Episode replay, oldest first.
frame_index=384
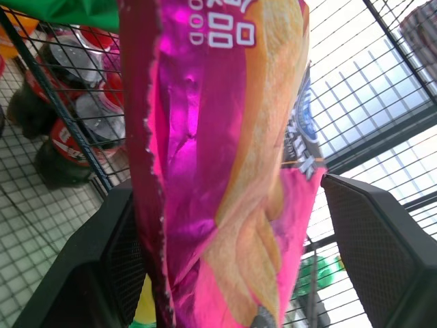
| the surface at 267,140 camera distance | 0.073 m |
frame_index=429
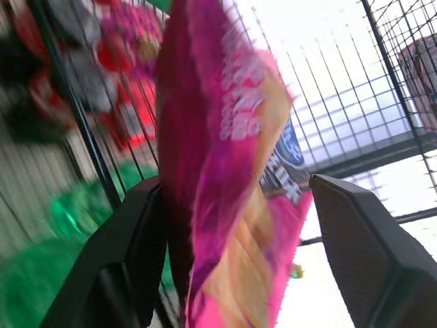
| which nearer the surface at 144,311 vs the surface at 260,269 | the surface at 144,311 |
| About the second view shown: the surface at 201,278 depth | 0.074 m |
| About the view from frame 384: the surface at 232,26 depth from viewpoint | 0.062 m |
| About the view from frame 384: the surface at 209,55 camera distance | 0.061 m |
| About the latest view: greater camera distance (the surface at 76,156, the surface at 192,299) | the surface at 76,156 |
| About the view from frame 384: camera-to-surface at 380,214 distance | 0.070 m |
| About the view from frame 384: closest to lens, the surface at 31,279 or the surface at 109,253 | the surface at 109,253 |
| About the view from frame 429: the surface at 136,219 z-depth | 0.068 m |
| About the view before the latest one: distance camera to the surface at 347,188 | 0.088 m |
